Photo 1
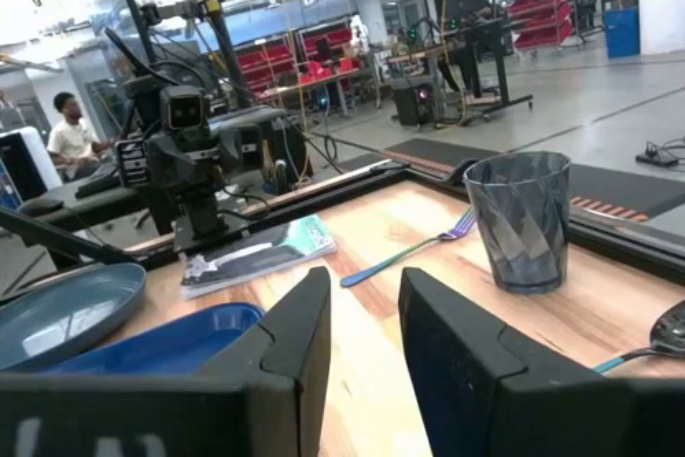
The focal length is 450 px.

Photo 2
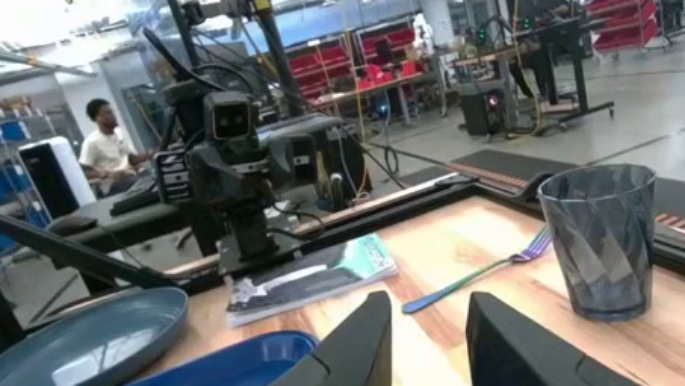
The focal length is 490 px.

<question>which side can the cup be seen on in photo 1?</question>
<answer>right</answer>
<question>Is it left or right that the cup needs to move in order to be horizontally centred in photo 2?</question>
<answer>left</answer>
